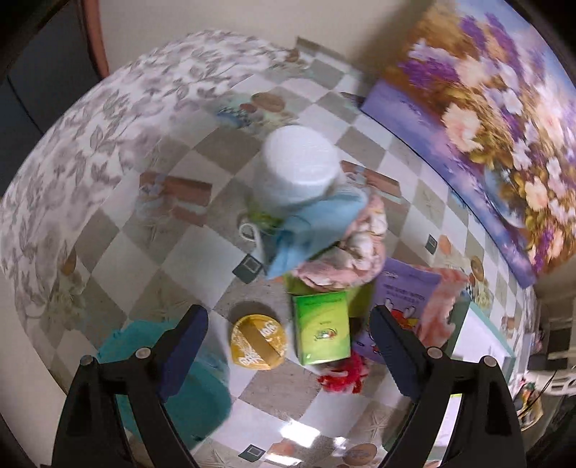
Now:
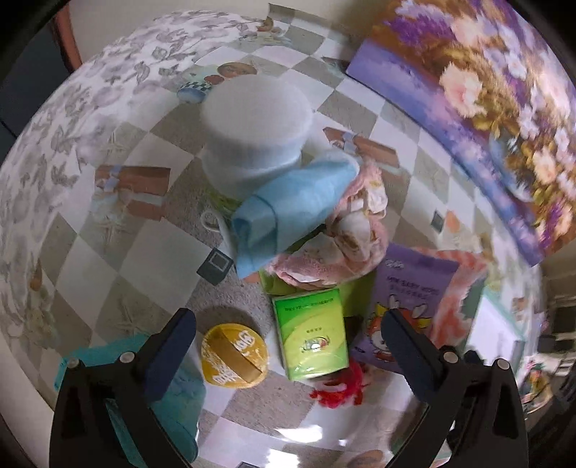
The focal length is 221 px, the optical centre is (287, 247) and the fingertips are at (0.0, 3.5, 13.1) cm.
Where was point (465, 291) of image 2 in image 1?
[451, 302]
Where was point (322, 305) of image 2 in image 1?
[333, 303]
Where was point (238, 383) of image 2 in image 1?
[260, 365]
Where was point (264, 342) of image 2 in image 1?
[284, 331]
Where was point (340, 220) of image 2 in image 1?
[351, 238]
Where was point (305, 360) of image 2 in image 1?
[316, 347]
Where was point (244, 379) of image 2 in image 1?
[265, 362]
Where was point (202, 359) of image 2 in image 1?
[232, 343]
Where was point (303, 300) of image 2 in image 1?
[318, 298]
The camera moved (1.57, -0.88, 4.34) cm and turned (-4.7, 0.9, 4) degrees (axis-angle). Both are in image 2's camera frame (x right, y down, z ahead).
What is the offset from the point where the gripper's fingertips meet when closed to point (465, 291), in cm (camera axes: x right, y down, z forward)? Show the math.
Same point in image 1: (451, 302)
Lens distortion: too large to triangulate
Depth by eye ≈ 14.9 cm
Right of the camera ≈ 16.2 cm
Down from the camera ≈ 4.0 cm
Offset = (right, down, depth) − fingertips = (16.2, 4.0, 14.9) − (0.0, 3.5, 13.1) = (16.2, 0.5, 1.8) cm
Between the fingers? no
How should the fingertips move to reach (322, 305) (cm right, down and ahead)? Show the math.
Same point in image 1: (333, 303)
Lens distortion: small
Corrected for the turn = (333, 303) rotated by (4.7, -0.9, -4) degrees = (332, 281)
Parallax in y = 281 − 305 = -24 px
Pixels from centre = 281 − 247 = 34 px
Depth = (focal length × move down − pixels from centre × move ahead) ÷ parallax = (221 × (-0.88) − 34 × 4.34) ÷ (-24) = (-194.48 − 147.56) ÷ (-24) = -342.04 ÷ (-24) = 14.3 cm
Right of the camera ≈ 2.4 cm
Down from the camera ≈ 3.9 cm
Offset = (right, down, depth) − fingertips = (2.4, 3.9, 14.3) − (0.0, 3.5, 13.1) = (2.4, 0.4, 1.2) cm
Between the fingers? maybe
